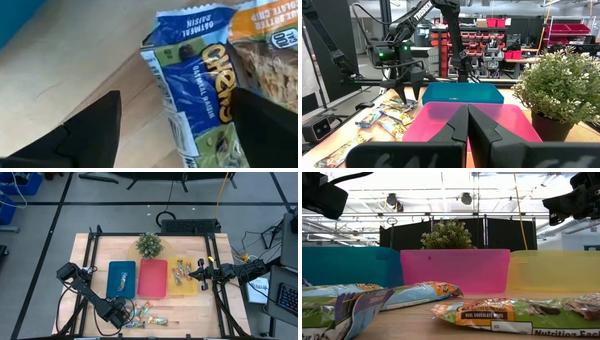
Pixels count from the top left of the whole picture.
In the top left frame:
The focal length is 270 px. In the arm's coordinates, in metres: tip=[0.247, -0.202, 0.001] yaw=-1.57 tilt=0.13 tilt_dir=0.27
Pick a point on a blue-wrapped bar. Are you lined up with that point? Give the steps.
Blue-wrapped bar: at (198, 85)
Going straight down, the gripper lands at: (175, 97)
Offset right in the image ≈ 0.007 m
Offset up in the image ≈ 0.009 m
Image right, in the arm's axes = (cos(yaw), sin(yaw)) = (cos(-1.57), sin(-1.57)) = (0.001, -1.000)
Image up, in the arm's axes = (-sin(yaw), cos(yaw)) = (1.000, 0.001)
Move = offset right · image right + offset up · image up = 0.007 · (0.001, -1.000) + 0.009 · (1.000, 0.001) = (0.009, -0.007) m
Target = tip + move = (0.247, -0.202) + (0.009, -0.007) = (0.256, -0.209) m
Length of the move = √(0.009² + (-0.007)²) = 0.011 m
Lined up (within 0.02 m)? 0.011 < 0.02, so yes
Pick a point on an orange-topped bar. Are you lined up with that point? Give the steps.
Orange-topped bar: at (285, 52)
Going straight down, the gripper lands at: (175, 97)
Offset right in the image ≈ 0.041 m
Offset up in the image ≈ 0.020 m
Image right, in the arm's axes = (cos(yaw), sin(yaw)) = (cos(-1.57), sin(-1.57)) = (0.001, -1.000)
Image up, in the arm's axes = (-sin(yaw), cos(yaw)) = (1.000, 0.001)
Move = offset right · image right + offset up · image up = 0.041 · (0.001, -1.000) + 0.020 · (1.000, 0.001) = (0.020, -0.041) m
Target = tip + move = (0.247, -0.202) + (0.020, -0.041) = (0.267, -0.243) m
Length of the move = √(0.020² + (-0.041)²) = 0.046 m
Lined up (within 0.02 m)? 0.046 ≥ 0.02, so no
